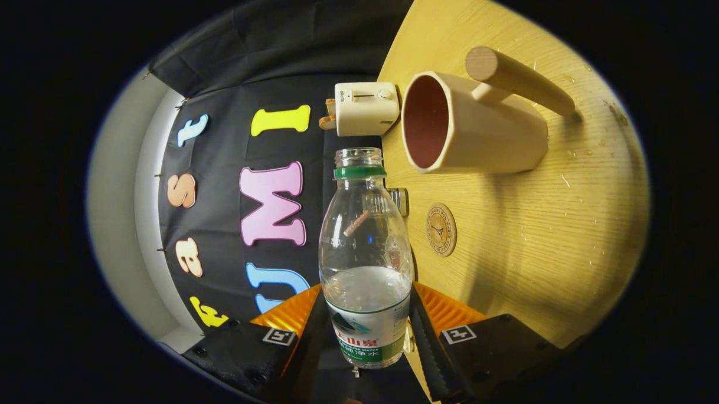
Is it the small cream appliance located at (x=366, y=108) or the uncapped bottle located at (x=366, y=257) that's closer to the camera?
Between the uncapped bottle located at (x=366, y=257) and the small cream appliance located at (x=366, y=108), the nearer to the camera turns out to be the uncapped bottle.
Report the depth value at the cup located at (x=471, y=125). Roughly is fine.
The estimated depth of the cup located at (x=471, y=125) from the camera is 8 centimeters.
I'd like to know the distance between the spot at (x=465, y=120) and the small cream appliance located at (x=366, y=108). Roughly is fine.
Going straight from the spot at (x=465, y=120) to the small cream appliance located at (x=366, y=108) covers 37 centimeters.
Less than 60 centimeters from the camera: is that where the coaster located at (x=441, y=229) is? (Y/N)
Y
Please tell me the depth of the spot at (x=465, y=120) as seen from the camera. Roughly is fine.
The spot at (x=465, y=120) lies at roughly 8 centimeters from the camera.
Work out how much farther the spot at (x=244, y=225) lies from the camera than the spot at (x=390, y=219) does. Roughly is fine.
Depth-wise, the spot at (x=244, y=225) exceeds the spot at (x=390, y=219) by 59 centimeters.
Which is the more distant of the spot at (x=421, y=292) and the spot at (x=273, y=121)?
Ranking the spot at (x=421, y=292) and the spot at (x=273, y=121) by depth, the farther comes out as the spot at (x=273, y=121).
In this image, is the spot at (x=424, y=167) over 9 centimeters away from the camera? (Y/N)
Y
